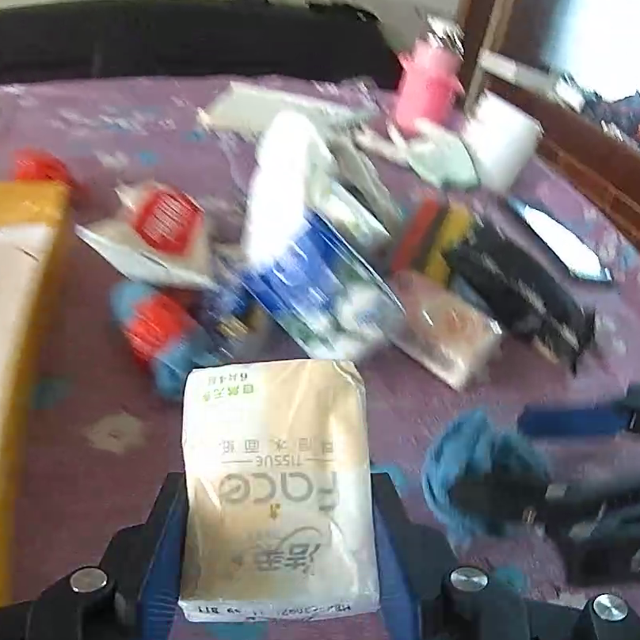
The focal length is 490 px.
Q1. Which side of the frame should the arm head for if it wants to avoid the blue cloth near 472,447: left or right?
A1. Left.

Q2. The blue cloth near 472,447 gets reached by a sideways scan starting at the image centre if the scan goes which way, right or left?
A2. Right.

